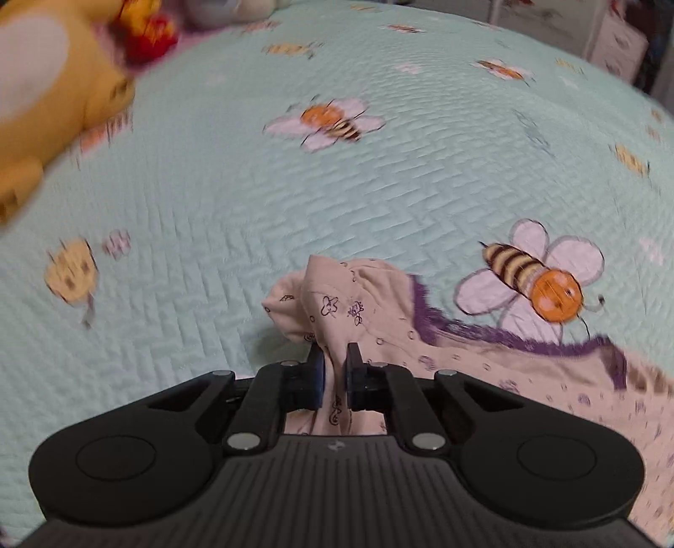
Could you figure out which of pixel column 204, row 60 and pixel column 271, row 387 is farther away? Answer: pixel column 204, row 60
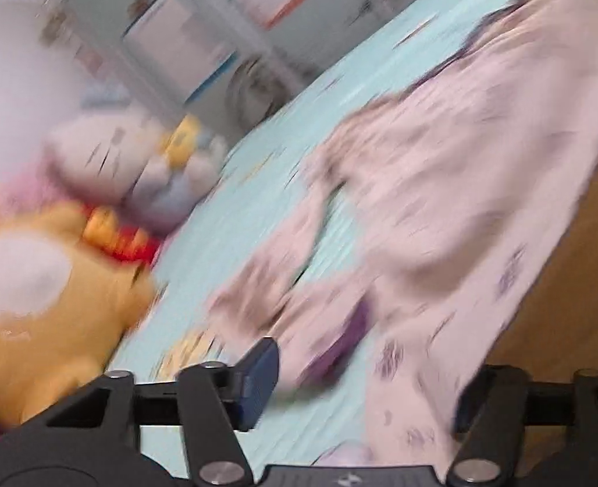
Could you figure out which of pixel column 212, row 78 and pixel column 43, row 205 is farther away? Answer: pixel column 212, row 78
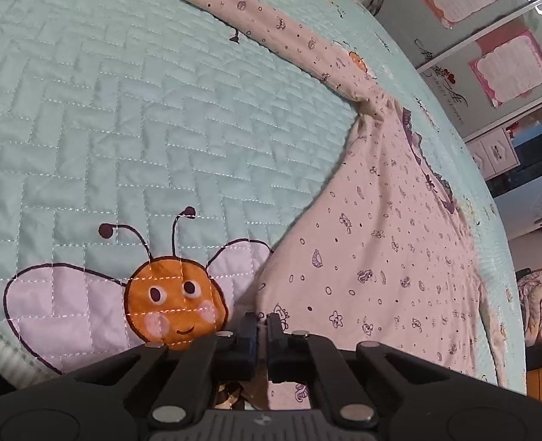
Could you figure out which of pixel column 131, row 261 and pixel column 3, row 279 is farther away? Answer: pixel column 131, row 261
